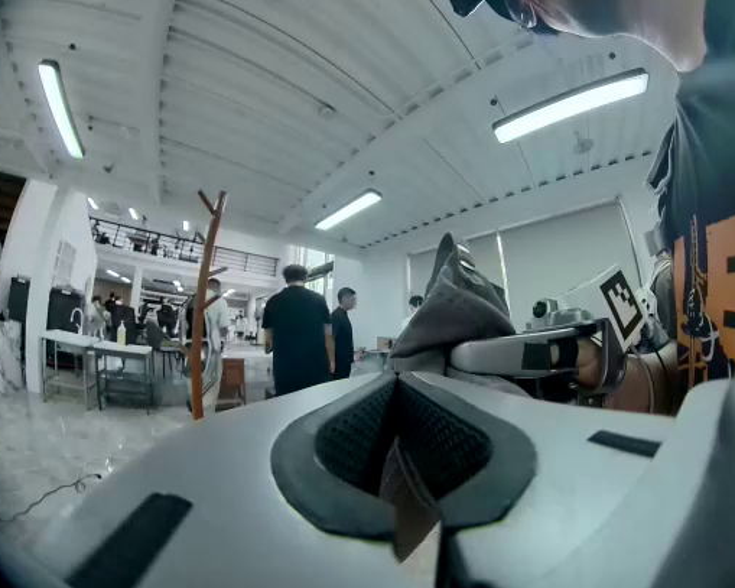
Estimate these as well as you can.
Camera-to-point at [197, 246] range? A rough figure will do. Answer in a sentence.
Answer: I'd estimate 7.4 m.
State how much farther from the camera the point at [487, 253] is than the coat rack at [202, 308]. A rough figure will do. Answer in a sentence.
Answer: It's 2.3 m farther away.
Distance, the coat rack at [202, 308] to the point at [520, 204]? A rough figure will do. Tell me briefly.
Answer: roughly 3.4 m
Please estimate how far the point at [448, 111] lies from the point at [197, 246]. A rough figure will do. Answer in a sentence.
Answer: It's about 9.5 m.
